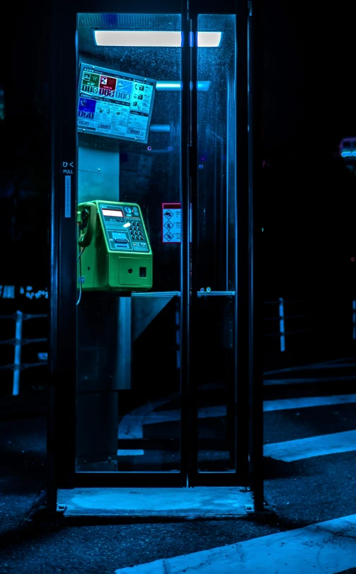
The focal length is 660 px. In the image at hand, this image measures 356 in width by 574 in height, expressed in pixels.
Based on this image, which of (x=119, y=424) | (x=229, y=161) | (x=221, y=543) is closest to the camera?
(x=221, y=543)

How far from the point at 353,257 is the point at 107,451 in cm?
5015

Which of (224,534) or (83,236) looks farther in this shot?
(83,236)

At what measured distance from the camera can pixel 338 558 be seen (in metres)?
3.10

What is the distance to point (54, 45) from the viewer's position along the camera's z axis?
149 inches

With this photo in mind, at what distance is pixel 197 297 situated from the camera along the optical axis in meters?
4.20

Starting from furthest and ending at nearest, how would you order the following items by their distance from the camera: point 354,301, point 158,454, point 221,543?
point 354,301
point 158,454
point 221,543

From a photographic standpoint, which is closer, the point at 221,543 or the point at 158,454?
the point at 221,543

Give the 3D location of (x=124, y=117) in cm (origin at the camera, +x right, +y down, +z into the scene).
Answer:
(-39, -124, 478)

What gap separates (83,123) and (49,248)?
1.16 m

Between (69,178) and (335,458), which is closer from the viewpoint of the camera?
(69,178)

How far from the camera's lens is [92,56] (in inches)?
189

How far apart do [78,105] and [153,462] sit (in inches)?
107

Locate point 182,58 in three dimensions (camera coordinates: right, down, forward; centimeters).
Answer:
(3, -141, 403)

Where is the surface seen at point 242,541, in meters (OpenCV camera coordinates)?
(0.33, 1.30, 3.36)

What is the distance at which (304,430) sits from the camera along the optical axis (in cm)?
619

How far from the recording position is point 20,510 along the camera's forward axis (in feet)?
12.7

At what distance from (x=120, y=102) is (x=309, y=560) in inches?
128

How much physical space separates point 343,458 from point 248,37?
10.5ft

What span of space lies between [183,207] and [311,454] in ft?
7.97

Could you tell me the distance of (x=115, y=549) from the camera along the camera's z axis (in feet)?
10.7

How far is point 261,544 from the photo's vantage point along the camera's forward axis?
3.30 meters

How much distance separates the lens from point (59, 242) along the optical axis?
386 cm
